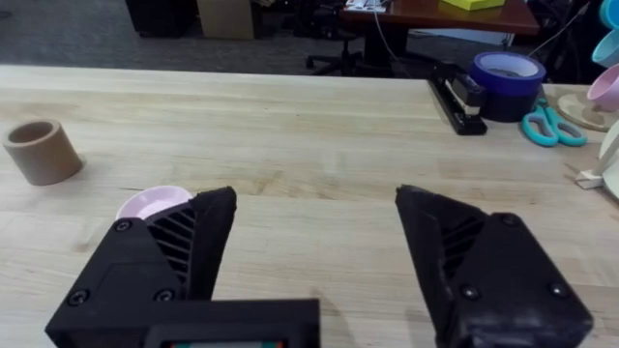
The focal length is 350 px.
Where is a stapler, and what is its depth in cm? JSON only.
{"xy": [459, 97], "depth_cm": 51.2}
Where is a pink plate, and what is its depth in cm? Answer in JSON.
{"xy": [150, 203], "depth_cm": 39.0}
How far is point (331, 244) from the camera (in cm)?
35.4
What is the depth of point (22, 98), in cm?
58.0
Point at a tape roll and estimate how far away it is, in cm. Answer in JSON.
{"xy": [508, 72], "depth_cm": 53.5}
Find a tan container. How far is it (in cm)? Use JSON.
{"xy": [42, 152], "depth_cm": 39.6}
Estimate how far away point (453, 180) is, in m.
0.43
